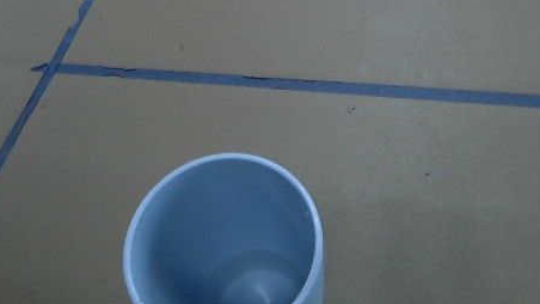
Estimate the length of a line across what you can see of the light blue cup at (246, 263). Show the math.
True span ≈ 7.7 cm
Opposite edges: (123, 263), (323, 263)
Apparent span = 323 - 123 = 200 px
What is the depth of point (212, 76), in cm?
40.4
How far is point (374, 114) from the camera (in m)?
0.358
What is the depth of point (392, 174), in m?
0.330
